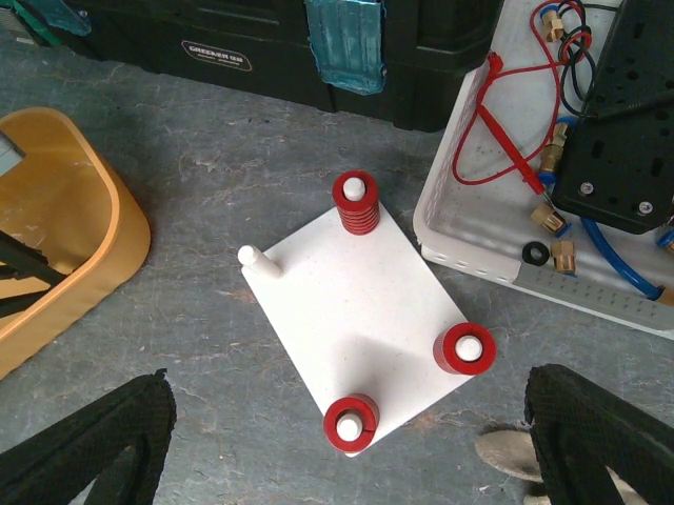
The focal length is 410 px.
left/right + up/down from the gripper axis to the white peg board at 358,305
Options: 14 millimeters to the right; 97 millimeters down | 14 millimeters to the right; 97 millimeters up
14 millimeters to the right; 97 millimeters down
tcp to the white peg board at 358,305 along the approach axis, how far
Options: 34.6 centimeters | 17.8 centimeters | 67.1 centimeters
17.8 centimeters
